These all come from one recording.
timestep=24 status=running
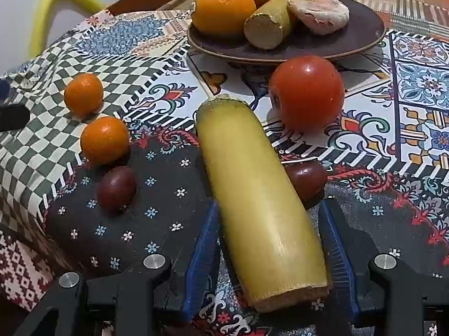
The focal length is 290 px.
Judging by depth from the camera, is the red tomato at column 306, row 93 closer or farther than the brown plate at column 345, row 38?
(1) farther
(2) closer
(2)
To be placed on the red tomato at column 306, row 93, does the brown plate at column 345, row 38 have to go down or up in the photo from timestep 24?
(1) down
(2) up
(1)
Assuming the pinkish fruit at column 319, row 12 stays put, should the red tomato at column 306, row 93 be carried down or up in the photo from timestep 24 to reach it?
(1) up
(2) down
(1)
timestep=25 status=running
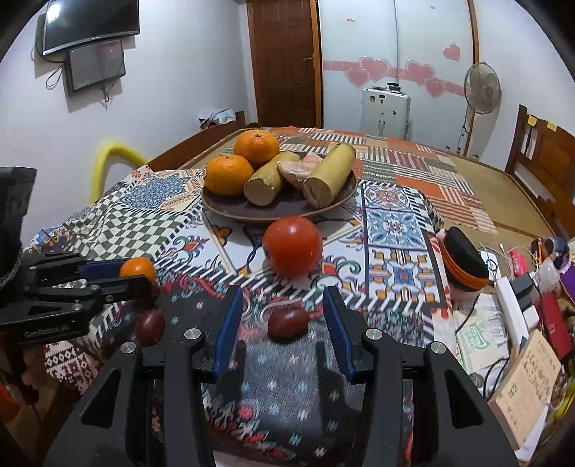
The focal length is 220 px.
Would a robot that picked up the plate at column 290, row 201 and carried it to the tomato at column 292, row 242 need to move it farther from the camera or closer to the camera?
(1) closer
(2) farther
(1)
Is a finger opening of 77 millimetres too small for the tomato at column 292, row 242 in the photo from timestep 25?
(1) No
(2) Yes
(1)
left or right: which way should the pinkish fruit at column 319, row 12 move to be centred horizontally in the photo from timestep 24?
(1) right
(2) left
(2)
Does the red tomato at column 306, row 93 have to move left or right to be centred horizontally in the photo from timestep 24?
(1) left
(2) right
(1)
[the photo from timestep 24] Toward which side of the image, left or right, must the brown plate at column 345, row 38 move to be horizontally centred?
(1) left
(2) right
(1)
